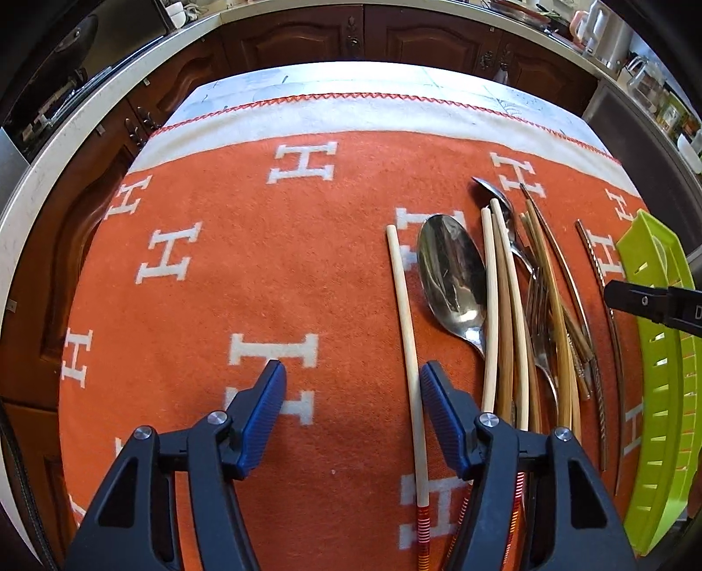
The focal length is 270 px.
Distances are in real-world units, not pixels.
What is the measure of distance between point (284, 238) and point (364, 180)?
0.220ft

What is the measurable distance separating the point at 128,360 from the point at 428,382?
172 mm

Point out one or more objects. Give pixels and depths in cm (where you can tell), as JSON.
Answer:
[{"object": "green tray", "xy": [659, 373]}, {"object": "orange cloth", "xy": [264, 285], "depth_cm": 14.1}, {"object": "single pale chopstick", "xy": [406, 329], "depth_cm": 12.9}, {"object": "large steel spoon", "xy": [452, 276], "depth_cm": 12.3}, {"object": "fork", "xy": [538, 316], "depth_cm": 12.7}]

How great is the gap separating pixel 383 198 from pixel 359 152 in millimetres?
50

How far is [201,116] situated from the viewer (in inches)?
8.51

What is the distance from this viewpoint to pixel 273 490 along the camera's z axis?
0.337 feet

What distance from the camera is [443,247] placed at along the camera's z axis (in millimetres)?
124

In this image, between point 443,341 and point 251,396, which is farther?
point 443,341

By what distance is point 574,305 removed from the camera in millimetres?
135

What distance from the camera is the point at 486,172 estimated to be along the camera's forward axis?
17.4 centimetres

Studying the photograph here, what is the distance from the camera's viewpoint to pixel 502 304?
0.402 ft

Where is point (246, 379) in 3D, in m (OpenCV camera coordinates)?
(-0.051, 0.040, 0.123)

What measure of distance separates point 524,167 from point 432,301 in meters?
0.17

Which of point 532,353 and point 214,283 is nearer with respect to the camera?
point 532,353

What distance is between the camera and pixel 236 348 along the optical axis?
0.13 metres

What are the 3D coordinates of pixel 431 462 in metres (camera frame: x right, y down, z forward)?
(0.039, 0.078, 0.108)

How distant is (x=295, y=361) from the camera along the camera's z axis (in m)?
0.13

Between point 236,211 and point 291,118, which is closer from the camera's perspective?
point 236,211
